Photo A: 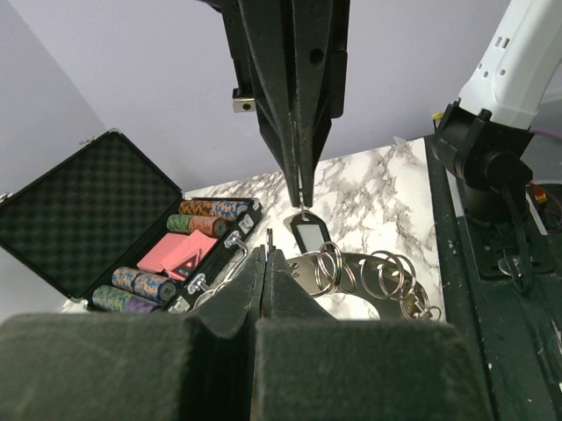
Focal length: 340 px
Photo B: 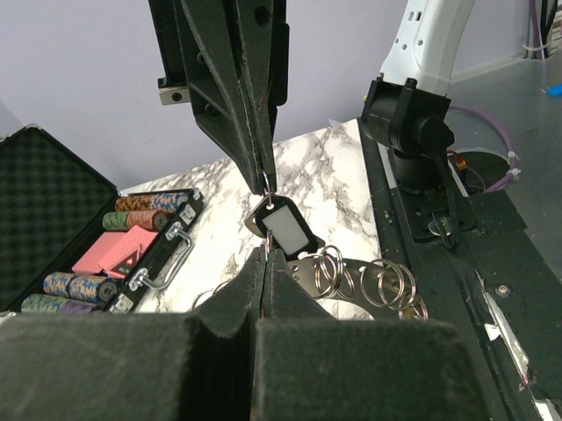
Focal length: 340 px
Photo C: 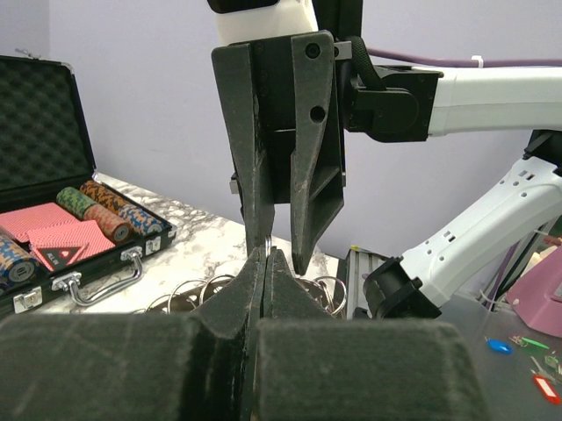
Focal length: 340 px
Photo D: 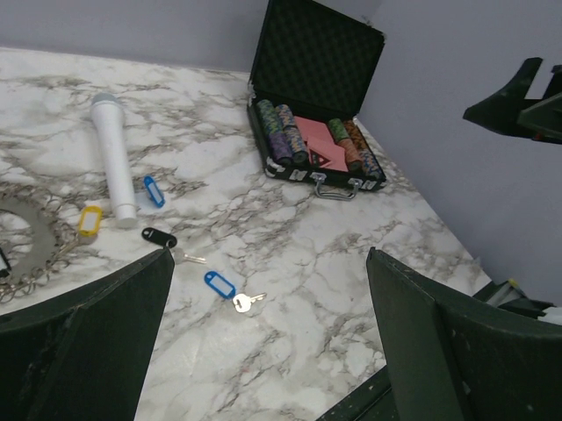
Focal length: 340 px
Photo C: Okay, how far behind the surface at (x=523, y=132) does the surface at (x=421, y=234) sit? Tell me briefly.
Around 117 millimeters, I think.

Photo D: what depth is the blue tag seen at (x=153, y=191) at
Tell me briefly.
Roughly 489 millimeters from the viewpoint.

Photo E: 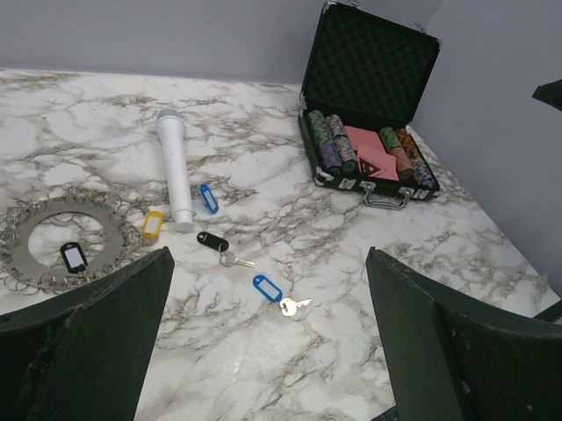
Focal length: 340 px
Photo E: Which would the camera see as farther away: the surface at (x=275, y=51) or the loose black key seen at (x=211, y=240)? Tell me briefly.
That's the surface at (x=275, y=51).

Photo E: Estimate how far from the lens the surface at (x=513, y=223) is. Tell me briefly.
Around 817 millimeters.

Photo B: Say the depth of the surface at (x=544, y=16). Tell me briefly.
It's about 548 millimeters away.

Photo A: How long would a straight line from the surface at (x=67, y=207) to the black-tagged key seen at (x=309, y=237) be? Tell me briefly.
597 millimeters or so.

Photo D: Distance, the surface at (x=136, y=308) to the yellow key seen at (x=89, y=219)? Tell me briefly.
Looks like 385 millimeters.

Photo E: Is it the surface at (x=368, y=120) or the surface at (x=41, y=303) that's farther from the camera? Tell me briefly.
The surface at (x=368, y=120), I'd say.

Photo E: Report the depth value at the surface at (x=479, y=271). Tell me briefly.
Estimated at 675 millimeters.

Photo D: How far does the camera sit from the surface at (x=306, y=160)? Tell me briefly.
698 millimeters from the camera.

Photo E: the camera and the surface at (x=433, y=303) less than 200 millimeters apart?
yes

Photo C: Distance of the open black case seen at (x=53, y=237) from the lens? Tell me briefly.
Maybe 485 millimeters.

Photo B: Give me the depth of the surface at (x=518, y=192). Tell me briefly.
397 millimeters.

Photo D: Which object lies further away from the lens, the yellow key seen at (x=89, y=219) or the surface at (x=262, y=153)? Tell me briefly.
I'd go with the surface at (x=262, y=153).

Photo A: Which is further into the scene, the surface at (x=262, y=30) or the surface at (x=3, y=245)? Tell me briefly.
Looks like the surface at (x=3, y=245).

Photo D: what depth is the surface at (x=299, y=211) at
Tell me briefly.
Around 631 millimeters.

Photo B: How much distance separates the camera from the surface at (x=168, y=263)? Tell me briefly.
Its depth is about 547 millimeters.

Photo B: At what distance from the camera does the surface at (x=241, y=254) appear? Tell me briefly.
Roughly 498 millimeters.

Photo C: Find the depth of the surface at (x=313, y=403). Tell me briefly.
I'd estimate 29 millimeters.

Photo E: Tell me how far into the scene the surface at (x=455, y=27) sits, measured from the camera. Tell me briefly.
That's 861 millimeters.

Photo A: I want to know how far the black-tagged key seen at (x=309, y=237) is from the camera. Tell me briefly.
203 millimeters, roughly.

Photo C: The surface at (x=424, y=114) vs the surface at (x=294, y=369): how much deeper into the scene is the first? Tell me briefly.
I'd say 248 millimeters.

